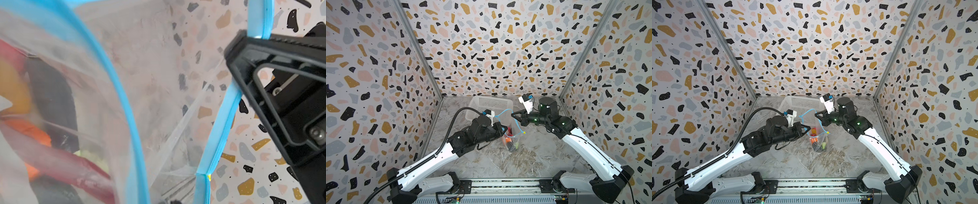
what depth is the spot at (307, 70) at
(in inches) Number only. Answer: 4.3
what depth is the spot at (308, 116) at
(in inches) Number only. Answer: 5.0
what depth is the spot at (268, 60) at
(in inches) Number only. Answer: 4.2
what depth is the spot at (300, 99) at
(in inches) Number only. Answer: 5.3
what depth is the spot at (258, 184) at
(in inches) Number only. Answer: 27.1
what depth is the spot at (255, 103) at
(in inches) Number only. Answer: 4.8
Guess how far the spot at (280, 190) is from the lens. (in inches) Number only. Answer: 25.8
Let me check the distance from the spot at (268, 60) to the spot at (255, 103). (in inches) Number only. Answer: 0.9
